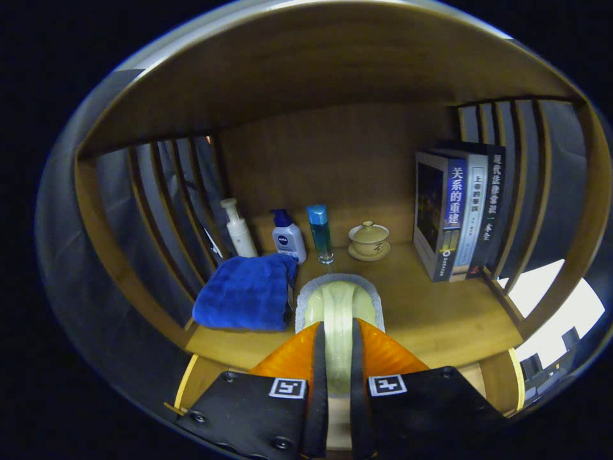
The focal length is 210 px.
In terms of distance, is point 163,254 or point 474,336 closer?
point 474,336

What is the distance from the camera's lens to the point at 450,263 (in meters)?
0.292

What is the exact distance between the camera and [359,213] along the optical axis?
1.548 ft

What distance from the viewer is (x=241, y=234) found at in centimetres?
45.7

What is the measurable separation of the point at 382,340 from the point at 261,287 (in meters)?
0.258

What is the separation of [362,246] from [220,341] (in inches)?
13.54

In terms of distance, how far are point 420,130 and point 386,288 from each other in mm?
383

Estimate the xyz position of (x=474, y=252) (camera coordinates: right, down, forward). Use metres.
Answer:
(0.283, 0.042, 0.269)

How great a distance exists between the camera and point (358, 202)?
460 mm

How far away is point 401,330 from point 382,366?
0.751 feet

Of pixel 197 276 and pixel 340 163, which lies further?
pixel 340 163

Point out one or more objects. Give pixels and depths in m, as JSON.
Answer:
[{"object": "slatted side wall", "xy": [169, 197], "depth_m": 0.305}, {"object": "tall white pump dispenser", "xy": [239, 229], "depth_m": 0.453}, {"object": "saucer", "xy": [371, 258], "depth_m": 0.421}, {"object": "folded blue towel", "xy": [246, 292], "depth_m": 0.320}, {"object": "blue cap", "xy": [317, 214], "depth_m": 0.400}, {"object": "wooden countertop", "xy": [434, 313], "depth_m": 0.258}]

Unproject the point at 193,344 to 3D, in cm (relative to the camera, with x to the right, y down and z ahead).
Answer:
(-21.3, 22.6, 27.7)

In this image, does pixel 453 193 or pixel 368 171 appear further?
pixel 368 171

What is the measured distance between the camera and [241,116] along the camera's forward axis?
33.8 cm

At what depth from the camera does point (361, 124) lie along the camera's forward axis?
1.229 ft

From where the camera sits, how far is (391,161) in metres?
0.400

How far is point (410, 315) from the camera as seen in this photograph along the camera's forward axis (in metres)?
0.270
